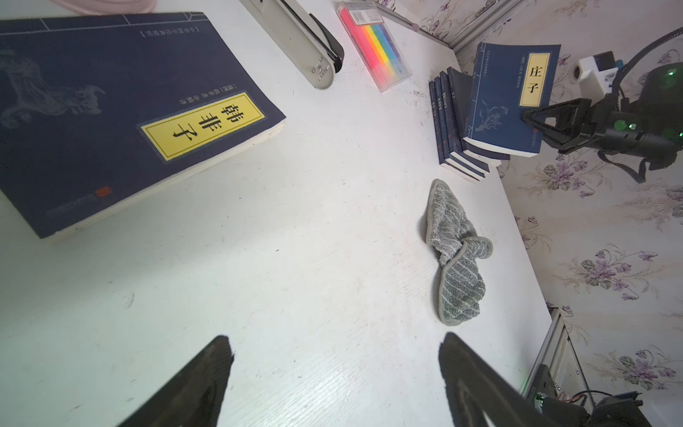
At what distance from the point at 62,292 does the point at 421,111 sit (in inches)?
20.12

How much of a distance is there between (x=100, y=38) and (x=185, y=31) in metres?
0.064

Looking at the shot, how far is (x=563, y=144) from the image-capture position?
0.415 m

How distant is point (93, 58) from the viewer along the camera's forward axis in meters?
0.173

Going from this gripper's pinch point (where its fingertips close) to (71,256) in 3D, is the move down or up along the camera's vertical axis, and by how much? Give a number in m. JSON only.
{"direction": "up", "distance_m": 0.024}

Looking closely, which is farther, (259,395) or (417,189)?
(417,189)

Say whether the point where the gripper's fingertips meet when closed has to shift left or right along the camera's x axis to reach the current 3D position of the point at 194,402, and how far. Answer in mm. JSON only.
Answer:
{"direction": "left", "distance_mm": 43}

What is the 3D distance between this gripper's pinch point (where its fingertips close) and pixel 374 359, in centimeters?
20.0

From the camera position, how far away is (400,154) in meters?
0.387

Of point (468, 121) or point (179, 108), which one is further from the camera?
point (468, 121)

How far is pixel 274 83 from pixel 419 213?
0.268 metres

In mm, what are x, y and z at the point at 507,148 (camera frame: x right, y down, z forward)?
(309, -106, 436)

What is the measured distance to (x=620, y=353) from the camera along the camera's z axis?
57.3cm

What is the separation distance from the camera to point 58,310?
0.465 ft

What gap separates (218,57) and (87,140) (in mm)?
128

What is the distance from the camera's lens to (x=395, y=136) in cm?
39.3

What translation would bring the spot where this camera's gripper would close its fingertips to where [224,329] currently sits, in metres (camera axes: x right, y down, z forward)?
(-0.089, 0.037, 0.093)

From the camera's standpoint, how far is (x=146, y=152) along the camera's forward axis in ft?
0.567

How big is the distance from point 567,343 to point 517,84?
62.8 centimetres

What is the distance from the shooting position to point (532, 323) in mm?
527

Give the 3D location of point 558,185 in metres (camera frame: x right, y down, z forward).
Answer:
(0.561, -0.059, 0.607)

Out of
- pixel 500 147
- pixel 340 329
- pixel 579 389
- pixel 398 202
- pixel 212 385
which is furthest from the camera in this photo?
pixel 579 389

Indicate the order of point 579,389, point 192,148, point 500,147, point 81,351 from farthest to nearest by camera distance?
point 579,389
point 500,147
point 192,148
point 81,351

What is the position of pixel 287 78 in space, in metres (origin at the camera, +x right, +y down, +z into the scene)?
(-0.060, -0.150, 0.289)

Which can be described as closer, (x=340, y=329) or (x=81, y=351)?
(x=81, y=351)

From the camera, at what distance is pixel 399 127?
406 millimetres

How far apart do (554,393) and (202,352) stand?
2.258 ft
